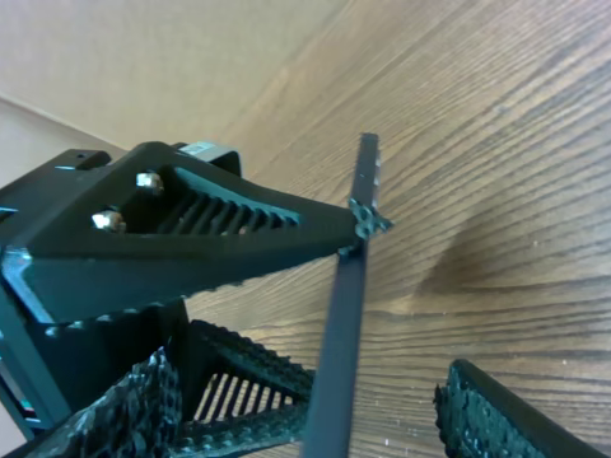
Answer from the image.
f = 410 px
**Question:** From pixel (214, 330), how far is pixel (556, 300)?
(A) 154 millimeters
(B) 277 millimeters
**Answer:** A

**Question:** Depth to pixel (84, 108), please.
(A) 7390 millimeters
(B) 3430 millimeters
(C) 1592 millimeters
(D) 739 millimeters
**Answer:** D

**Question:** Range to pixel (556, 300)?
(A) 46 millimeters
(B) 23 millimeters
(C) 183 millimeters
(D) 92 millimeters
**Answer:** C

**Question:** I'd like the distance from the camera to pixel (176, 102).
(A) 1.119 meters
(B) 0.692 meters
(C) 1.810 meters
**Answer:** B

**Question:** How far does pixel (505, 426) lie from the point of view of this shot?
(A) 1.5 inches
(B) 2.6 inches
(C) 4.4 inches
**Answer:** B

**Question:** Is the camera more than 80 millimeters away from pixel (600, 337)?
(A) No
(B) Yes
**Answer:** B

